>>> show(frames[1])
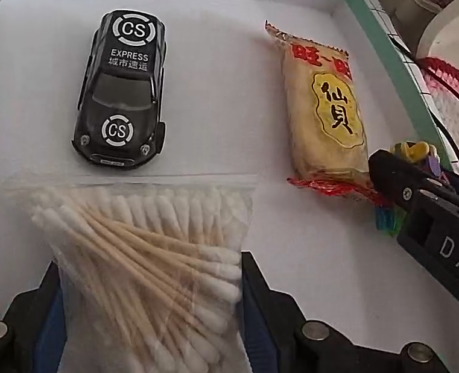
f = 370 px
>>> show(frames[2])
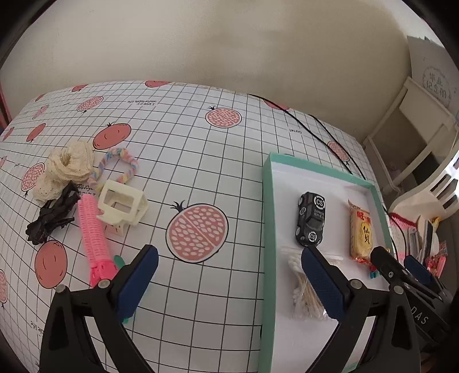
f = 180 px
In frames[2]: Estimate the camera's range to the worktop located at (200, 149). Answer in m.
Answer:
Somewhere near 0.247 meters.
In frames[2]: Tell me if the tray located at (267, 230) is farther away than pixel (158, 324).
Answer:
yes
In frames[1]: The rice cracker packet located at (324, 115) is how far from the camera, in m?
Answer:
Maybe 0.162 meters.
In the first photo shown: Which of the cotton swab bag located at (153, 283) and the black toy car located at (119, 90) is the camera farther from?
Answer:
The farther one is the black toy car.
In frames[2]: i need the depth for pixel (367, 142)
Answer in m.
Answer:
Approximately 0.432 meters.
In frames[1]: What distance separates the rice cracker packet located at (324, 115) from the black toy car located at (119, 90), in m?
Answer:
That's roughly 0.090 meters.
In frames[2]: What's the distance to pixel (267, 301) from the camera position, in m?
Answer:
It's roughly 0.147 meters from the lens.
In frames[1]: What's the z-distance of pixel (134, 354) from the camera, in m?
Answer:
0.093 meters, roughly.
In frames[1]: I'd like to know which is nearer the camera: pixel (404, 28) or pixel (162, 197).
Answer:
Pixel (162, 197) is in front.
